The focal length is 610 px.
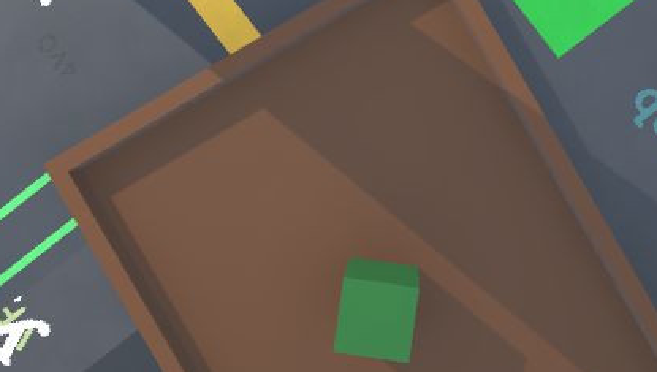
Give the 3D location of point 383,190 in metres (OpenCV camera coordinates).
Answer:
(0.024, 0.001, 0.255)

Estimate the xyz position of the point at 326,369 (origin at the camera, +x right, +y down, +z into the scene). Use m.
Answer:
(0.001, 0.076, 0.269)

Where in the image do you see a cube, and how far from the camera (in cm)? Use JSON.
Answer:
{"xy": [377, 309], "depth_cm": 23.3}

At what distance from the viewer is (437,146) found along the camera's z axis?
0.249m

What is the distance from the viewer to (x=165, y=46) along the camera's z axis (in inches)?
10.26

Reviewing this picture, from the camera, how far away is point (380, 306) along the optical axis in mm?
232

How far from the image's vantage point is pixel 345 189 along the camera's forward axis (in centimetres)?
25.7

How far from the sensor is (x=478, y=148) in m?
0.247

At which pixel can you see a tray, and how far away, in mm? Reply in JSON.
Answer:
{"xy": [399, 179], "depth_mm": 253}

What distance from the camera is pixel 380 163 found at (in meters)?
0.253

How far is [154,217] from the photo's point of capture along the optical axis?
269 millimetres

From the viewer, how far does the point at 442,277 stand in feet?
0.843
